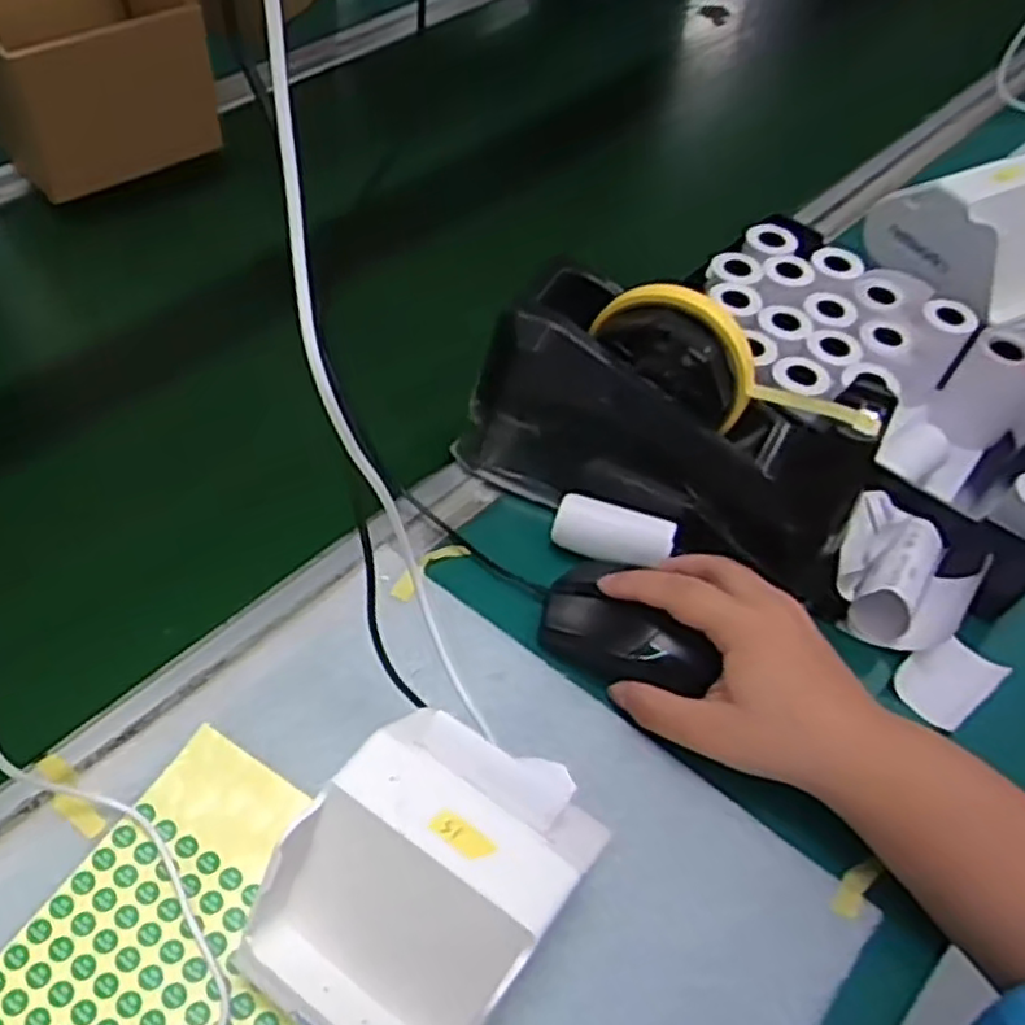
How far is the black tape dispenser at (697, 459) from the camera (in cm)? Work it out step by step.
Edge pixels: (488, 348), (863, 489)
Real size ~ 20.7 cm
Apparent size = sqrt((863 - 488)**2 + (489 - 348)**2) = 401 px
Focal length ~ 890 px
Depth = focal length * real size / apparent size = 890 * 20.7 / 401 = 45.9 cm
